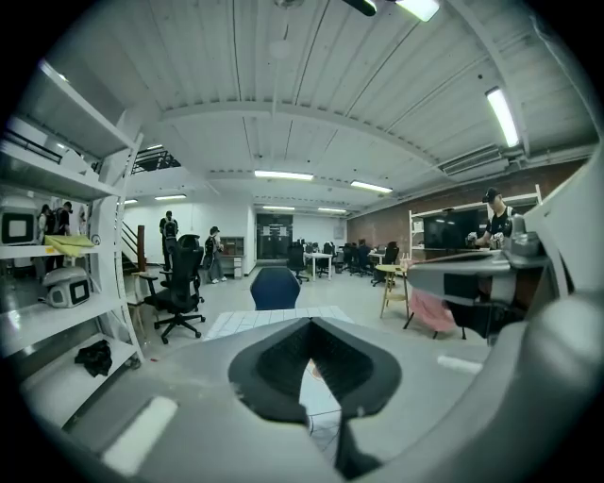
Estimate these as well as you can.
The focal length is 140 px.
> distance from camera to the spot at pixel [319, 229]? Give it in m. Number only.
5.17
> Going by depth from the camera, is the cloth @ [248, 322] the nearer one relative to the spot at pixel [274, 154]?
yes
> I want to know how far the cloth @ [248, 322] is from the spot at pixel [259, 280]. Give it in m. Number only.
0.58
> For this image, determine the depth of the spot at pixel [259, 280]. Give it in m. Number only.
1.15
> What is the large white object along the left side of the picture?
It is a shelving unit with several shelves.
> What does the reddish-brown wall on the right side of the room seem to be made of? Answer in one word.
Brick
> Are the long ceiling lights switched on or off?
The ceiling lights are switched on.
